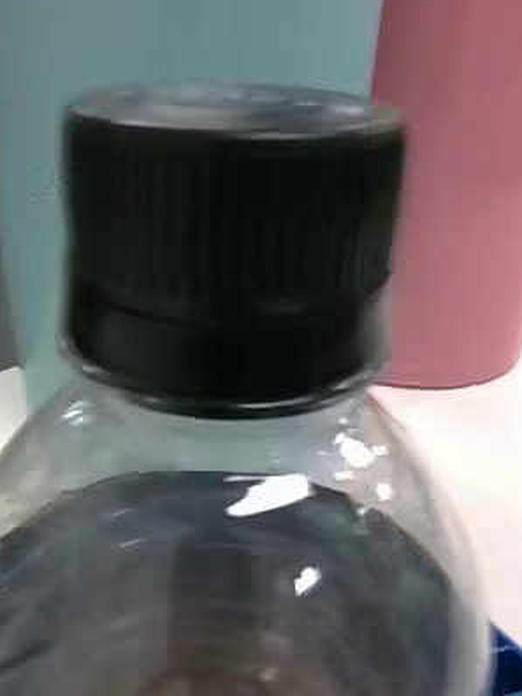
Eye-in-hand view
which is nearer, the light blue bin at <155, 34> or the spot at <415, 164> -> The light blue bin at <155, 34>
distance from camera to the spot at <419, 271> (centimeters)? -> Around 35.3 cm
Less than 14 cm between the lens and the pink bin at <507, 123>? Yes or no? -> No
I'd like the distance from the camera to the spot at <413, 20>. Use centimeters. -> Around 30.2 cm
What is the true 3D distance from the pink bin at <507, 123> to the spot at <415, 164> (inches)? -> Around 1.6 in
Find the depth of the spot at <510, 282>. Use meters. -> Around 0.367 m
